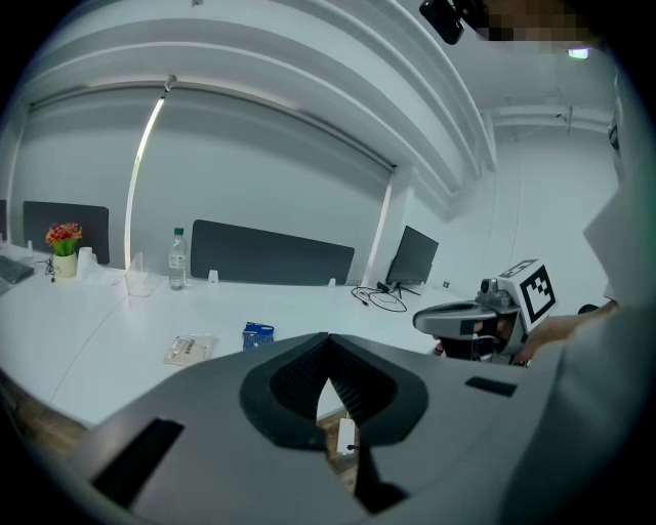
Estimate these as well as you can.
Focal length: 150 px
Looking through the camera, pixel column 451, row 163 is about 46.4 inches away.
Pixel column 267, row 172 is at a depth of 31.1 inches.
In this photo, of pixel column 219, row 296 and pixel column 323, row 194, the one closer to the camera is pixel column 219, row 296.
Between pixel column 232, row 212 and pixel column 198, row 228, the lens is nearest to pixel column 198, row 228.
The camera depth at pixel column 394, row 359 is 2.5 inches.
